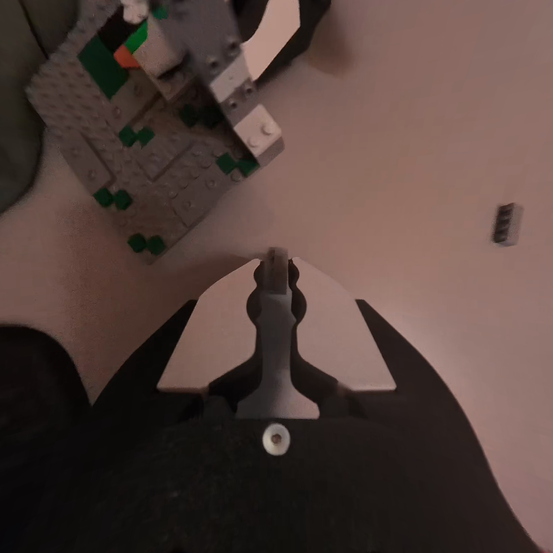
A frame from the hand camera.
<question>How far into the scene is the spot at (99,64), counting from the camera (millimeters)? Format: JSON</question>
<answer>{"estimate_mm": 118}</answer>
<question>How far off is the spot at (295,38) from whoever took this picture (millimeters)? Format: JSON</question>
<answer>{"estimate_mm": 147}</answer>
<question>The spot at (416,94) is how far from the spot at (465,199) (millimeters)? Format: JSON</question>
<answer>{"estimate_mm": 93}</answer>
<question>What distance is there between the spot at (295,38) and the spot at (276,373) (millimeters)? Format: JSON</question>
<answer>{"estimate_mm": 218}</answer>
